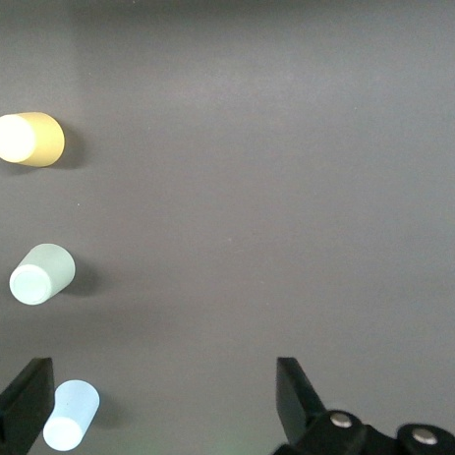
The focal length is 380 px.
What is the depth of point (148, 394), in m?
0.637
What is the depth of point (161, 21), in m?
0.509
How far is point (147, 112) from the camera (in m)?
0.535
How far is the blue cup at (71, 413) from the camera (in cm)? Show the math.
Real size ≈ 10.7 cm
Edge pixels: (60, 450), (82, 380)
Apparent size = sqrt((82 - 60)^2 + (450 - 380)^2) = 73 px
Distance = focal length * real size / apparent size = 380 * 10.7 / 73 = 55.7 cm
